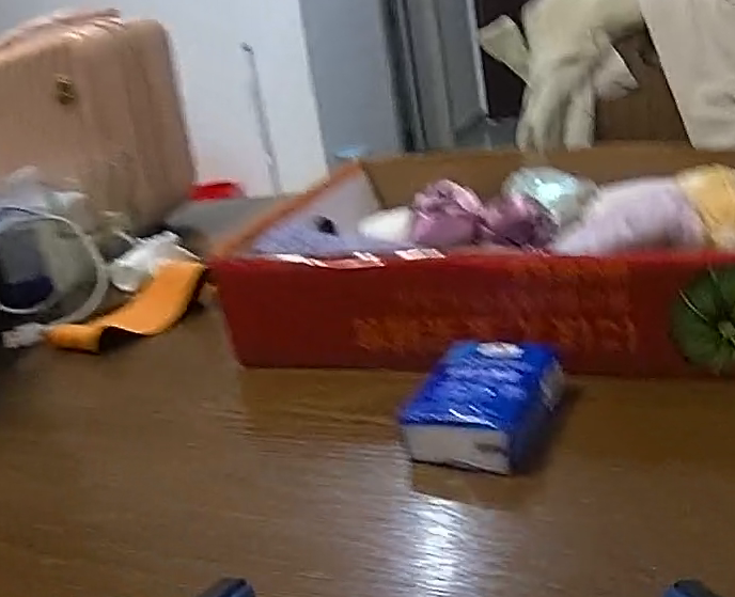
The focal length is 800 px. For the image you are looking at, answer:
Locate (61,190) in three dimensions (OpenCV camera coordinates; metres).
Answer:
(-0.301, -0.112, 0.739)

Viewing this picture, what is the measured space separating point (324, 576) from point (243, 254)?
0.24 meters

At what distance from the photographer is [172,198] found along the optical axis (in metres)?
0.81

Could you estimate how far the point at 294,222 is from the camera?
54.0 cm

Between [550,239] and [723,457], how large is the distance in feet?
0.75

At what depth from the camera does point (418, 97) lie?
4152 mm

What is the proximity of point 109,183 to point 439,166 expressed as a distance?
32.3 centimetres

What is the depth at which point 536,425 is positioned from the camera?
34.8 cm

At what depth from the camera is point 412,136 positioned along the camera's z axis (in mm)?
4037

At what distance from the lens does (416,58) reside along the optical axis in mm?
4127

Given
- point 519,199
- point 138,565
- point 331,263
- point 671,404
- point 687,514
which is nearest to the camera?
point 687,514

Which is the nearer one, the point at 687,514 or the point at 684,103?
the point at 687,514

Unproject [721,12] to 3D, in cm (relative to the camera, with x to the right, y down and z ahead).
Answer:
(51.8, -45.2, 107.0)

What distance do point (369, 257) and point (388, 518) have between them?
0.490 ft

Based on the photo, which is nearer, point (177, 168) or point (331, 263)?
point (331, 263)

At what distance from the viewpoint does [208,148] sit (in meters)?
3.20

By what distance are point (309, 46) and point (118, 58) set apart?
231.8cm

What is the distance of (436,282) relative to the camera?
1.323 feet

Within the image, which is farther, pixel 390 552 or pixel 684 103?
pixel 684 103

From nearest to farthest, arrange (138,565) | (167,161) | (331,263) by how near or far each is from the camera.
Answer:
(138,565) < (331,263) < (167,161)

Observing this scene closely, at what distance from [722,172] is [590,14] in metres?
0.76

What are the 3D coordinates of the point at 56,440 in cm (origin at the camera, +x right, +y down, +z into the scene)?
(-18.6, 7.8, 44.1)

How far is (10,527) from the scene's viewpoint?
1.193ft
